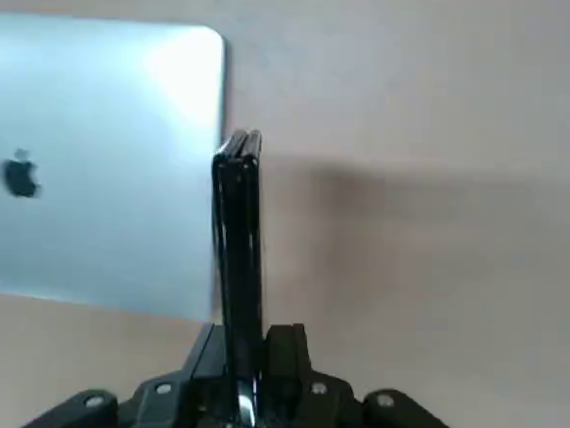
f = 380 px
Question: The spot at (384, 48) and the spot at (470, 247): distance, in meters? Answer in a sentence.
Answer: The direct distance between the spot at (384, 48) and the spot at (470, 247) works out to 0.149 m.

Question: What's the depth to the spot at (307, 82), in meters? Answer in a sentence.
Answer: The estimated depth of the spot at (307, 82) from the camera is 0.254 m.

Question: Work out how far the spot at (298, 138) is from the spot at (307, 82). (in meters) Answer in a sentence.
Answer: The Euclidean distance from the spot at (298, 138) to the spot at (307, 82) measures 0.037 m.

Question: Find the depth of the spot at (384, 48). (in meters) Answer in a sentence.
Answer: Measured from the camera, the spot at (384, 48) is 0.245 m away.

